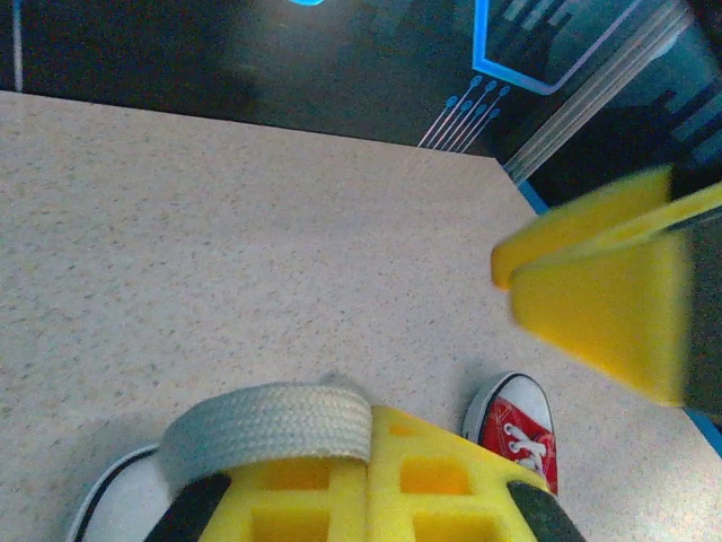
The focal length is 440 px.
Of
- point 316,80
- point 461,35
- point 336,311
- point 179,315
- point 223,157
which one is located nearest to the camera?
point 179,315

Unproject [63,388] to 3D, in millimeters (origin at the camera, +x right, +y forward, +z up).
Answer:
(-177, 259, -71)

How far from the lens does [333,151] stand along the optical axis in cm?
55.7

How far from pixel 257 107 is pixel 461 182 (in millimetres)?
344

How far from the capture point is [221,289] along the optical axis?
0.356 metres

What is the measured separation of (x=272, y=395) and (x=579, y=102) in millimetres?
859

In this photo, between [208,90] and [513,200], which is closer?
[208,90]

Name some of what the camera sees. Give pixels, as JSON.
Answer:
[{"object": "flat white lace", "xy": [271, 424]}]

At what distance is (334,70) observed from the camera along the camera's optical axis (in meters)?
0.503

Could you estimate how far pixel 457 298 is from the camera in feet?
1.677

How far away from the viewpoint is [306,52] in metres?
0.466

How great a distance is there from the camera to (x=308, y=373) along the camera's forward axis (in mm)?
351

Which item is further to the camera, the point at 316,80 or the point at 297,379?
the point at 316,80

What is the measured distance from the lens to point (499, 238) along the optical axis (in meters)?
0.651

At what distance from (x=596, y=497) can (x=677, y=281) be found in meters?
0.454

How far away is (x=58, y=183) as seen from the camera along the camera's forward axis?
0.335m

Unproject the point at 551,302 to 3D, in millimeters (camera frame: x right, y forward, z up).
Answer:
(44, 101, -7)

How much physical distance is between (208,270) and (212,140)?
167 millimetres
